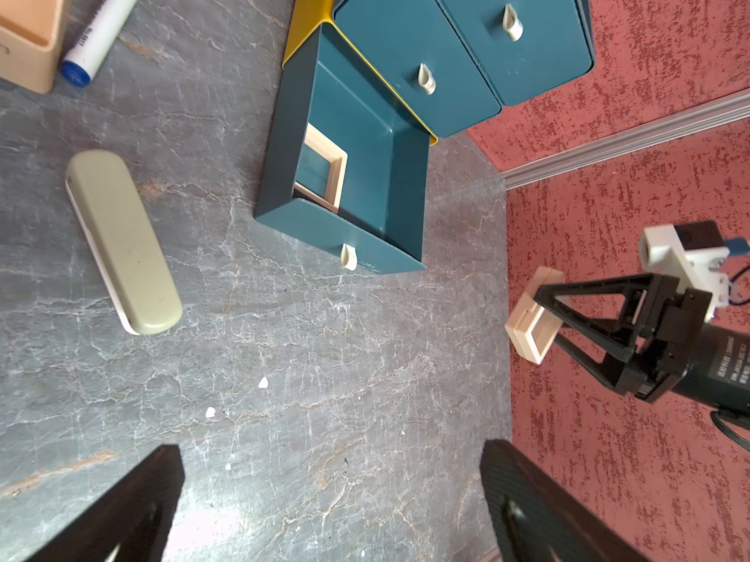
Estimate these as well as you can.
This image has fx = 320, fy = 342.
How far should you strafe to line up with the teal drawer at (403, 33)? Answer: 6.1 centimetres right
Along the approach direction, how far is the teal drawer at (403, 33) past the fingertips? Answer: around 26.7 centimetres
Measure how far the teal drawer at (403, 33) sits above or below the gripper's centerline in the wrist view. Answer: 14.1 centimetres up
